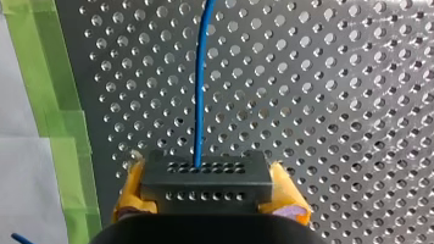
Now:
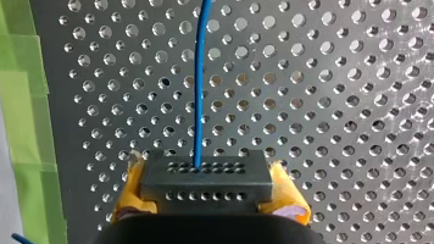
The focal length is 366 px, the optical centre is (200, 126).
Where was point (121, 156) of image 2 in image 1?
hidden
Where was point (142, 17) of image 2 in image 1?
[162, 92]
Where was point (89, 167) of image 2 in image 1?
hidden
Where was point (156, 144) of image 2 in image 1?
hidden
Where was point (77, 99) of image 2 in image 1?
[114, 156]
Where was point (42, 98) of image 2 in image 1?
[86, 156]
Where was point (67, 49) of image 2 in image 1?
[105, 119]
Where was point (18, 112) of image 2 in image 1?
[68, 169]
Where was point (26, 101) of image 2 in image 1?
[73, 160]
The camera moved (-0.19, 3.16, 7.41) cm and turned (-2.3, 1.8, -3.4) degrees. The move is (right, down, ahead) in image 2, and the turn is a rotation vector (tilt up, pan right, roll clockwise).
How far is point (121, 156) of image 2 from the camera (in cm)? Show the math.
Match in image 1: hidden, so can't triangulate
Depth by eye ≈ 30.8 cm
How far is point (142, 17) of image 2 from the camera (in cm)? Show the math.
Match in image 1: (162, 92)
Lens distortion: small
With the camera's turn undone = (162, 92) rotated by (2.3, -1.8, 3.4) degrees = (153, 74)
Shift in y = 74 − 17 = 57 px
Pixels from centre = 74 − 126 = -52 px
Depth = (focal length × move down − pixels from centre × move ahead) ÷ shift = (366 × 3.16 − (-52) × 7.41) ÷ 57 = (1156.56 − (-385.32)) ÷ 57 = 1541.88 ÷ 57 = 27.1 cm
